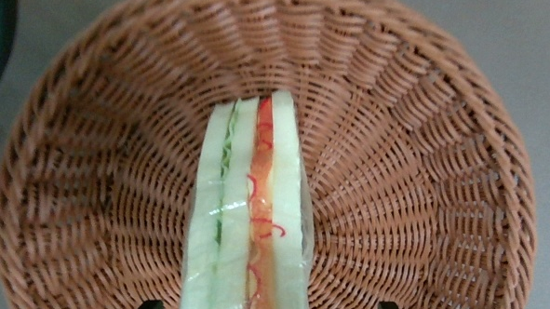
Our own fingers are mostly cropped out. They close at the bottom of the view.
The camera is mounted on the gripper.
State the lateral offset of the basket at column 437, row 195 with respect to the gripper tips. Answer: 10.0 centimeters right
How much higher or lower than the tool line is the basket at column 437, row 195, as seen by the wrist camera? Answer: 3.8 centimeters up
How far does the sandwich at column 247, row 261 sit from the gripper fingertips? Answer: 3.2 centimeters
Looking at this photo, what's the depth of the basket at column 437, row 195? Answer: 23.0 centimeters
